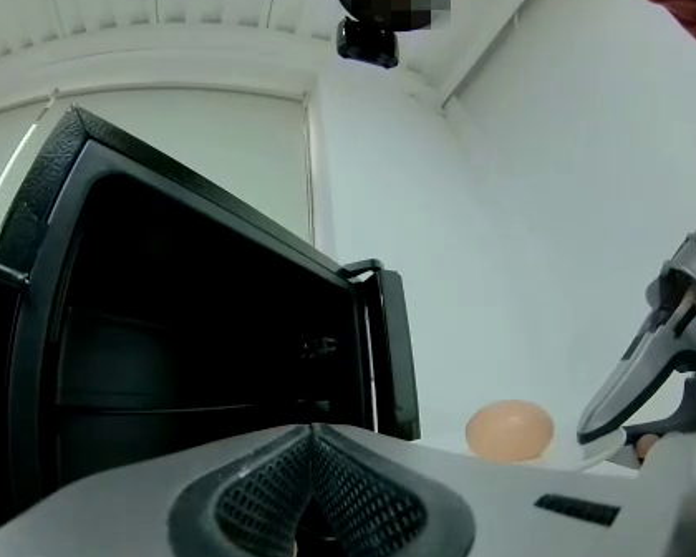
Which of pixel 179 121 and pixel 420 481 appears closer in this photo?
pixel 420 481

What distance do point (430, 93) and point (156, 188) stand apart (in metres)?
2.202

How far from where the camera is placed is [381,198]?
116.5 centimetres

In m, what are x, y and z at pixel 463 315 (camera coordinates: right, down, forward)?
(0.524, 0.160, 1.096)

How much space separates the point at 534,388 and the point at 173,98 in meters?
2.641

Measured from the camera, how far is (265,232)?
252 mm

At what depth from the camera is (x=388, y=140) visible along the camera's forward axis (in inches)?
52.29

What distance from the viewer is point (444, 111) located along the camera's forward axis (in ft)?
5.630

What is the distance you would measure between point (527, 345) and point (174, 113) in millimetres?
2345

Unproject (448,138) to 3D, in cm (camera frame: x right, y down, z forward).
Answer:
(67.6, -93.0, 155.0)

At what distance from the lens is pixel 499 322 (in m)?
1.172

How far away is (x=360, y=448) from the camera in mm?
80

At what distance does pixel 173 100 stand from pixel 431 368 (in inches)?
79.09

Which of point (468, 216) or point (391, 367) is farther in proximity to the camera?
point (468, 216)

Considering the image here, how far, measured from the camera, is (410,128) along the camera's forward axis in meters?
1.438

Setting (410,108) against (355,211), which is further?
(410,108)

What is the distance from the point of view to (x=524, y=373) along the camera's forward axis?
3.774 ft
